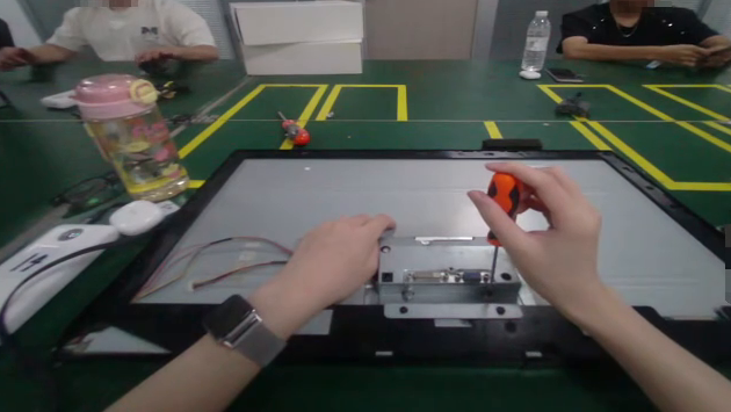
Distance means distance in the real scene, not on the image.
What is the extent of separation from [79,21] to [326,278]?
1925mm

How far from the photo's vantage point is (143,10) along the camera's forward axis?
1.266 metres

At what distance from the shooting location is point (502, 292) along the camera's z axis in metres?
0.364

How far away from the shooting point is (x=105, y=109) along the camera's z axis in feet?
1.302

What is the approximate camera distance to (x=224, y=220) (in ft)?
1.511

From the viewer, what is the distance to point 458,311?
351 mm

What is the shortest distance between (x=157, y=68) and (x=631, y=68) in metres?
1.557

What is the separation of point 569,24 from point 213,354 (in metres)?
1.760

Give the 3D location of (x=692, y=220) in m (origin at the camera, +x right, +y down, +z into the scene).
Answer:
(0.385, 0.022, 0.427)

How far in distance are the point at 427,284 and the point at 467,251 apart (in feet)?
0.193

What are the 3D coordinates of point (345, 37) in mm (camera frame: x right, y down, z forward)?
(-61, -625, 887)

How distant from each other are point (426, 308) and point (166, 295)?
238mm

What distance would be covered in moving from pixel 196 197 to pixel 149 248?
10.2 cm

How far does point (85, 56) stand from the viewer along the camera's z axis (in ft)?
4.696

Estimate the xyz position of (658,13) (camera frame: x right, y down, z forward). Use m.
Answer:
(1.201, -0.997, 1.136)

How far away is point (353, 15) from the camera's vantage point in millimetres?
865

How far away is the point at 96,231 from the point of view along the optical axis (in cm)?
45.6

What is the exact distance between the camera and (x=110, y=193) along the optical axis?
550 mm

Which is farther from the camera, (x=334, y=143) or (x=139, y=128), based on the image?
(x=334, y=143)
